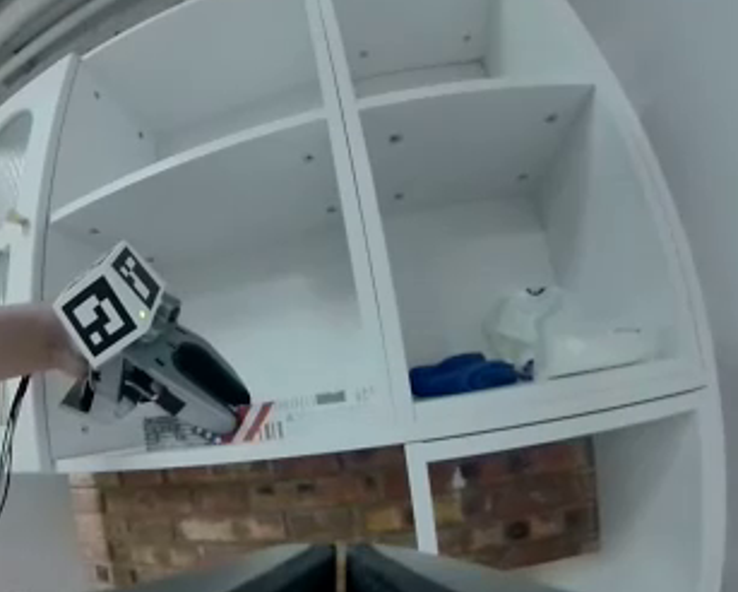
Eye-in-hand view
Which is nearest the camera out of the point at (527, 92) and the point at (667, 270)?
point at (667, 270)
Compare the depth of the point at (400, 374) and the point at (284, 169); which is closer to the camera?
point at (400, 374)
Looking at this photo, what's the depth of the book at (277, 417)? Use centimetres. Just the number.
33.0
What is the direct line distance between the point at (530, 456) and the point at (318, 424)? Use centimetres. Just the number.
41.4
